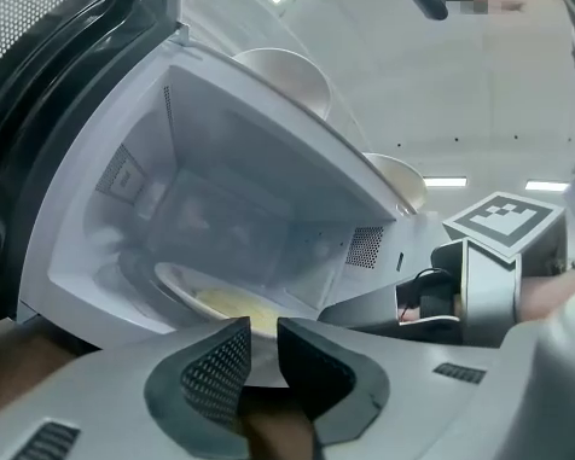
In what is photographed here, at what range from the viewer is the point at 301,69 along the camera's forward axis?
4.62 inches

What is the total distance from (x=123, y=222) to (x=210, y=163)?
0.538 feet

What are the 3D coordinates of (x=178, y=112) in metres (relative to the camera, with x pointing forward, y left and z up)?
(0.143, 0.107, 0.118)

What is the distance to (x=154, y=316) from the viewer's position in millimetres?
105

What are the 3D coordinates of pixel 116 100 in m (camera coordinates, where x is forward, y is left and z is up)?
(0.072, 0.109, 0.085)

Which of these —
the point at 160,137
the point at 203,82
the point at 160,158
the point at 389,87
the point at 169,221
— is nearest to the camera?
the point at 203,82

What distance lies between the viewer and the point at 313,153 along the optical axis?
15.4 cm

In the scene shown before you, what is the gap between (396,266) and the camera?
210mm

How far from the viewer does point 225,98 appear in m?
0.118

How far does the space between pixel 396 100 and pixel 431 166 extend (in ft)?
4.988

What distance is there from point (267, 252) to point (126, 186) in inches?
11.73

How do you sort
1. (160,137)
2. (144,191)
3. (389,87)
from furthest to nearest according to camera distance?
1. (389,87)
2. (144,191)
3. (160,137)

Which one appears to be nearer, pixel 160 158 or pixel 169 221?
pixel 160 158

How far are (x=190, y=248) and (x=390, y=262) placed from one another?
34.0 centimetres

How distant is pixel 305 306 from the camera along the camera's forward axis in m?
0.272

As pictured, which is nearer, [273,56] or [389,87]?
[273,56]

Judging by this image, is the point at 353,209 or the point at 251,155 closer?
the point at 251,155

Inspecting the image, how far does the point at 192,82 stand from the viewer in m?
0.106

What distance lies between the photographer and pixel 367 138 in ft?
10.105

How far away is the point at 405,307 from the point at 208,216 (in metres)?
0.347

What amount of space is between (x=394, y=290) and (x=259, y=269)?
0.324m

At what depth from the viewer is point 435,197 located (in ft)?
10.574

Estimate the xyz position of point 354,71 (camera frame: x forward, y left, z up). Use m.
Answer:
(2.038, -1.009, 2.229)
